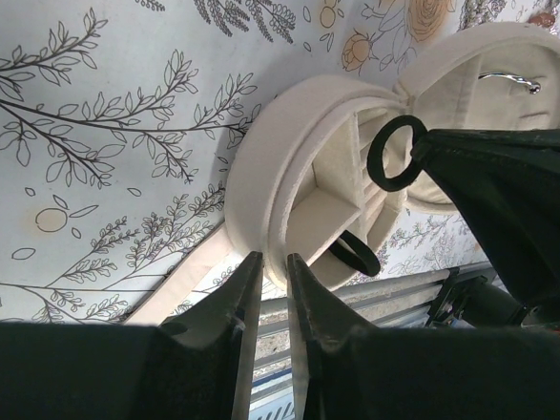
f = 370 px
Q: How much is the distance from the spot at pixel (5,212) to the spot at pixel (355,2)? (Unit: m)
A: 0.155 metres
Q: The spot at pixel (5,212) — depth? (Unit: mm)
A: 109 millimetres
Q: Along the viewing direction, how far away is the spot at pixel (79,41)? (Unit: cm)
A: 10.3 centimetres
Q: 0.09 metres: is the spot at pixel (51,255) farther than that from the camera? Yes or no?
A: yes
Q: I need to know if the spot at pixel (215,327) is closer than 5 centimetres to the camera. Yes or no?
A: no
